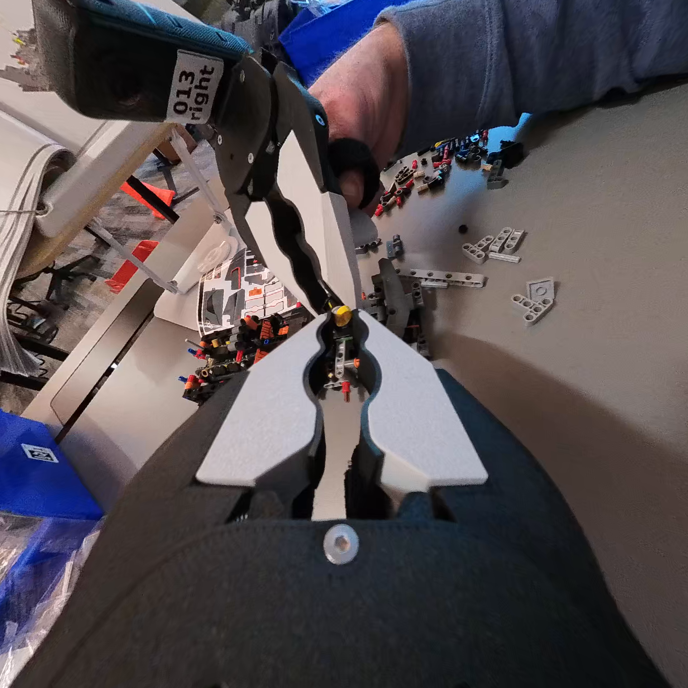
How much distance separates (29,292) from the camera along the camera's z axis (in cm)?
331.8

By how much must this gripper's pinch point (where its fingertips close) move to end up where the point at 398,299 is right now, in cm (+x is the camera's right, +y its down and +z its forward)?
(4.2, -1.9, 7.2)

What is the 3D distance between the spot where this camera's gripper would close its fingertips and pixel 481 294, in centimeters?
13.9

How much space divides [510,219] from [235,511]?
29.4cm

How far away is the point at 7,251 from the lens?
243 mm

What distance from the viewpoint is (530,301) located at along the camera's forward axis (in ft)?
0.67

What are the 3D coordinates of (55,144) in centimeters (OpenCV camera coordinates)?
(-24.7, -17.1, 24.7)

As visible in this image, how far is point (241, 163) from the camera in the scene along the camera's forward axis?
0.18 metres

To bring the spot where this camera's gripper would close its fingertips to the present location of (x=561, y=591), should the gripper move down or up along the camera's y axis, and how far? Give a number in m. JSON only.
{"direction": "down", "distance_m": 0.056}

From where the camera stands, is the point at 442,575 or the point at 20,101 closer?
the point at 442,575

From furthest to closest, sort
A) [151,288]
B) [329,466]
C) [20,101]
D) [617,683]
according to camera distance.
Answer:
[151,288] > [20,101] > [329,466] > [617,683]

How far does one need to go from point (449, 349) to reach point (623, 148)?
0.731 feet

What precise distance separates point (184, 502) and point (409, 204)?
1.102ft

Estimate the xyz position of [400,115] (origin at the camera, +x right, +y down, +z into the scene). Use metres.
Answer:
(0.041, -0.167, 0.210)

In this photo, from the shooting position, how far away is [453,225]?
0.28 meters

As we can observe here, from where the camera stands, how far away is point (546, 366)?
0.622 feet

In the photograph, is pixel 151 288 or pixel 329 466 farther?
pixel 151 288

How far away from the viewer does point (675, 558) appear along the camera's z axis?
0.13m

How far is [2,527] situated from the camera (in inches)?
9.17

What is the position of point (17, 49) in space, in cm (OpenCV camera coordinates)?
(-30.4, -27.4, 26.9)

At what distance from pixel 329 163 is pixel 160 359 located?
350 mm

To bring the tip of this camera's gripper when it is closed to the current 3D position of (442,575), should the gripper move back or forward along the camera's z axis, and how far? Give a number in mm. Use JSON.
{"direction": "back", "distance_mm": 106}

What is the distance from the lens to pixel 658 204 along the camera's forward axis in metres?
0.21

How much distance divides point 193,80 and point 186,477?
0.20 meters

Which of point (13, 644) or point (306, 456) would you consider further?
point (13, 644)

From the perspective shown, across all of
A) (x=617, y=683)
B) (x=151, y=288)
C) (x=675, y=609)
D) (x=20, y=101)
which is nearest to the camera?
(x=617, y=683)

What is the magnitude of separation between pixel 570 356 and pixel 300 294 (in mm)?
177
